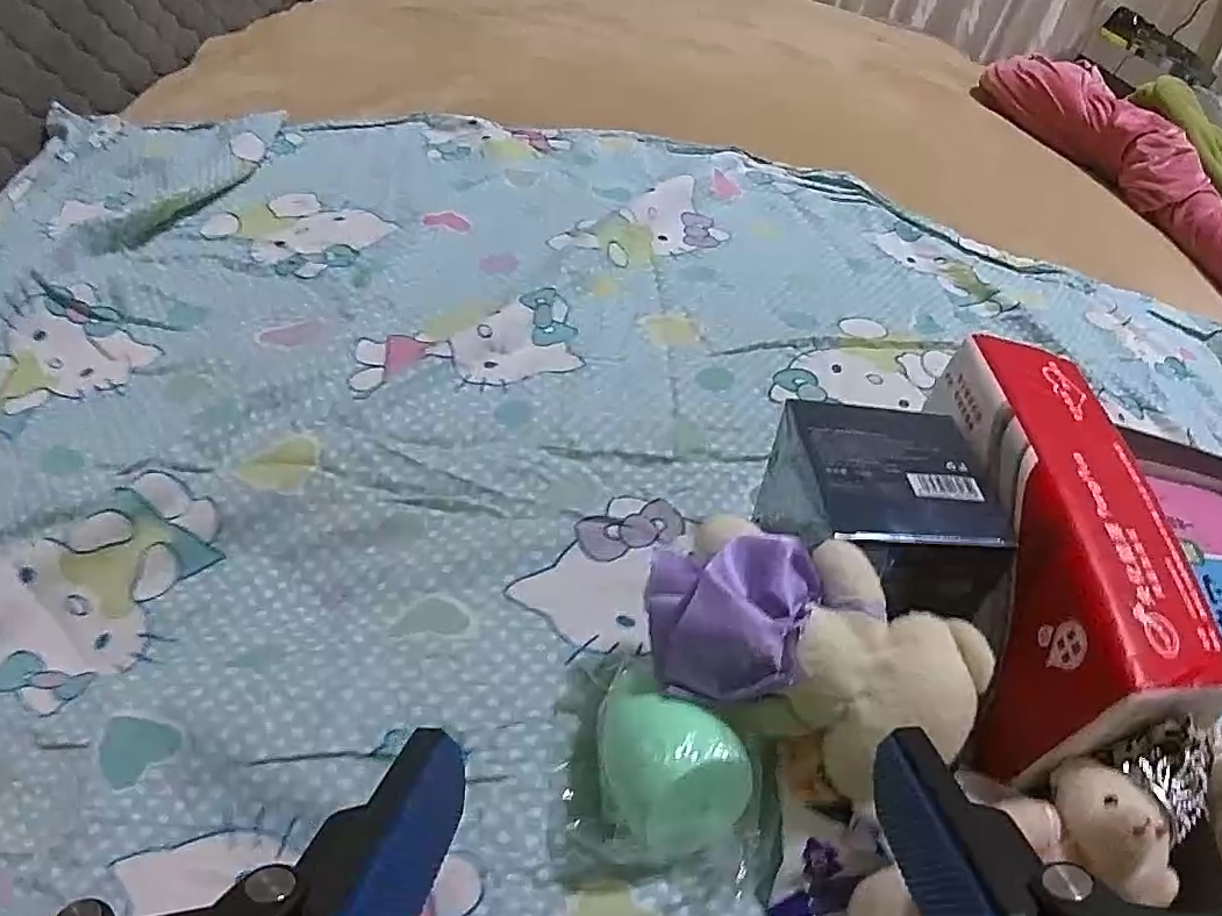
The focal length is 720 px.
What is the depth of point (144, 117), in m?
0.420
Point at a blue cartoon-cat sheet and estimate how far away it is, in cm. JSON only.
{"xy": [215, 436], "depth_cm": 25.3}
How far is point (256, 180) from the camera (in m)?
0.379
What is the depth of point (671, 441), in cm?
31.7
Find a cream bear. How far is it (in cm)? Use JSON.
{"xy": [898, 670], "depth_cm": 19.0}
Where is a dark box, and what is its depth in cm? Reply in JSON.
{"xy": [885, 484], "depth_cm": 24.0}
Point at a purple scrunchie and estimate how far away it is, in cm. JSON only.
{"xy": [728, 616], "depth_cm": 19.1}
